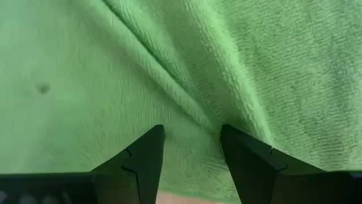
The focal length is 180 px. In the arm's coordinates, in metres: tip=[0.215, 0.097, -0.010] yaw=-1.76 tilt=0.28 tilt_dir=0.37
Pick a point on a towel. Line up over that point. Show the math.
Towel: at (195, 115)
Spot straight below the gripper: (198, 133)
Offset right in the picture ≈ -0.001 m
Offset up in the picture ≈ 0.012 m
Picture right, in the arm's axes = (cos(yaw), sin(yaw)) = (cos(-1.76), sin(-1.76)) = (-0.188, -0.982)
Picture up, in the arm's axes = (-sin(yaw), cos(yaw)) = (0.982, -0.188)
Move = offset right * picture right + offset up * picture up = -0.001 * (-0.188, -0.982) + 0.012 * (0.982, -0.188) = (0.012, -0.001) m
New position = tip + move = (0.215, 0.097) + (0.012, -0.001) = (0.227, 0.096) m
Distance to move = sqrt(0.012^2 + (-0.001)^2) = 0.012 m
Lined up before moving (within 0.02 m)? 0.012 < 0.02, so yes
